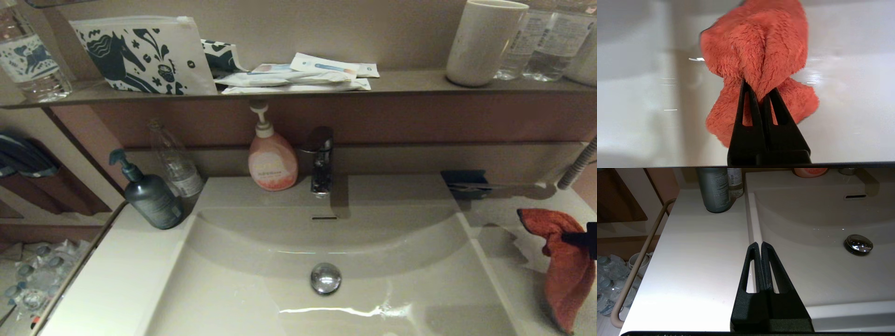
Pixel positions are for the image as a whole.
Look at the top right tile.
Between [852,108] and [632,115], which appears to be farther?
[632,115]

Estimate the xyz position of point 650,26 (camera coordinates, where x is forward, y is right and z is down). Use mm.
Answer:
(242, -158, -94)

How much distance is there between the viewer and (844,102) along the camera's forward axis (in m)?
0.220

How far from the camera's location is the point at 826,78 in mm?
220

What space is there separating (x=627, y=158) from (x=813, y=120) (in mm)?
377

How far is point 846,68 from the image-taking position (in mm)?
215

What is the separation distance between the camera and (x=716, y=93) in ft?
0.786

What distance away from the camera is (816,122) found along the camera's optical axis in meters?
0.227

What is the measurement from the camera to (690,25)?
0.760ft

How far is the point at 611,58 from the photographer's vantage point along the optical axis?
11.53 inches

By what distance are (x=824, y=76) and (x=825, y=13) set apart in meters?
0.088

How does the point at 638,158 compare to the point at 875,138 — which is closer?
the point at 875,138

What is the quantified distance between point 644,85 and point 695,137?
14.0 cm

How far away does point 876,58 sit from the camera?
0.210 metres

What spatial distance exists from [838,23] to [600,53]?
16.57 inches

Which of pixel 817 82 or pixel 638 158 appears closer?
pixel 817 82

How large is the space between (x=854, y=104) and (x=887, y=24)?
0.117m

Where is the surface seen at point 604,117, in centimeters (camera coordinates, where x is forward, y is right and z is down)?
(31.9, -30.8, 7.1)

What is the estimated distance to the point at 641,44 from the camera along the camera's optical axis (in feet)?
0.833

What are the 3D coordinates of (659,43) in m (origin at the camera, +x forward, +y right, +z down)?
(0.245, -0.145, -0.067)

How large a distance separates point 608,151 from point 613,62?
19.5 cm
